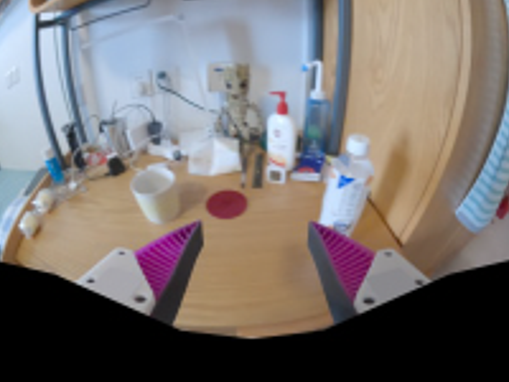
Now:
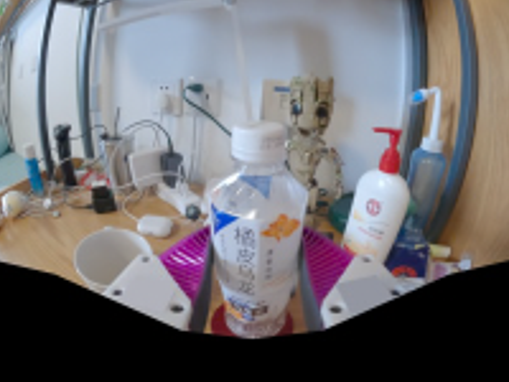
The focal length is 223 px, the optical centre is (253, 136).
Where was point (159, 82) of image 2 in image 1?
[134, 75]
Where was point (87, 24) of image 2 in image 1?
[63, 39]
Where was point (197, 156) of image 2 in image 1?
[168, 121]
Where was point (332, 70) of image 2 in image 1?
[253, 50]
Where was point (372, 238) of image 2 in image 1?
[281, 150]
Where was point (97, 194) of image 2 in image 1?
[112, 163]
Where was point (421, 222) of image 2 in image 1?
[319, 142]
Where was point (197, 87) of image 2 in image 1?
[162, 74]
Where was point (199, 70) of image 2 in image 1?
[162, 61]
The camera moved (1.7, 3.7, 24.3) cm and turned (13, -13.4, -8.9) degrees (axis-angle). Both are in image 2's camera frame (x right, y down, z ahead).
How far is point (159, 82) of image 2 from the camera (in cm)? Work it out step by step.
Match in image 1: (134, 75)
Lens distortion: too large to triangulate
Depth by eye ≈ 48.2 cm
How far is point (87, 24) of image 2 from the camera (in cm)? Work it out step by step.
Match in image 1: (63, 39)
Lens distortion: too large to triangulate
Depth by eye ≈ 45.4 cm
